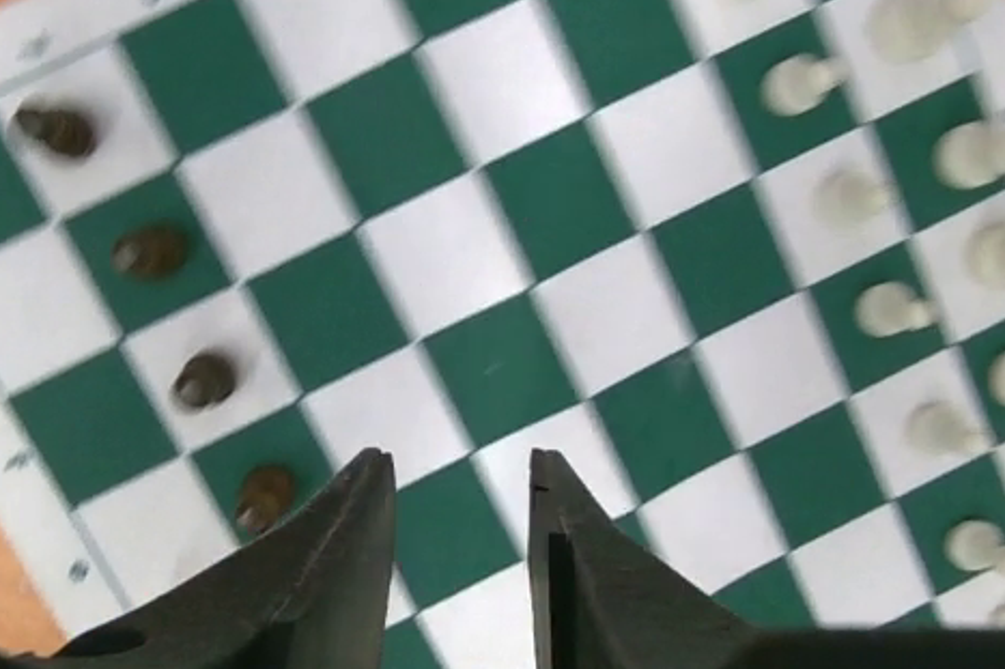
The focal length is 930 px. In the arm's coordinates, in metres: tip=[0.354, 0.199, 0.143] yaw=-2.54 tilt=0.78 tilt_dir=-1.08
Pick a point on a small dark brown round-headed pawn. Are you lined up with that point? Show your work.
Small dark brown round-headed pawn: at (267, 489)
Where the gripper would land if lowered straight down: (434, 380)
Gap right in the image ≈ -0.048 m
Gap up in the image ≈ -0.030 m
Image right, in the arm's axes = (cos(yaw), sin(yaw)) = (cos(-2.54), sin(-2.54)) = (-0.824, -0.566)
Image up, in the arm's axes = (-sin(yaw), cos(yaw)) = (0.566, -0.824)
Move = gap right × image right + gap up × image up = -0.048 × (-0.824, -0.566) + (-0.030) × (0.566, -0.824) = (0.023, 0.052) m
New position = tip + move = (0.354, 0.199) + (0.023, 0.052) = (0.377, 0.251) m
Distance to move = √(0.023² + 0.052²) = 0.057 m
Lined up (within 0.02 m)? 0.057 ≥ 0.02, so no
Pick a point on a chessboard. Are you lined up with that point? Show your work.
Chessboard: at (528, 145)
Where the gripper would land if lowered straight down: (434, 380)
Gap right in the image ≈ 0.028 m
Gap up in the image ≈ 0.068 m
Image right, in the arm's axes = (cos(yaw), sin(yaw)) = (cos(-2.54), sin(-2.54)) = (-0.824, -0.566)
Image up, in the arm's axes = (-sin(yaw), cos(yaw)) = (0.566, -0.824)
Move = gap right × image right + gap up × image up = 0.028 × (-0.824, -0.566) + 0.068 × (0.566, -0.824) = (0.015, -0.072) m
New position = tip + move = (0.354, 0.199) + (0.015, -0.072) = (0.369, 0.127) m
Distance to move = √(0.015² + (-0.072)²) = 0.074 m
Lined up (within 0.02 m)? 0.074 ≥ 0.02, so no
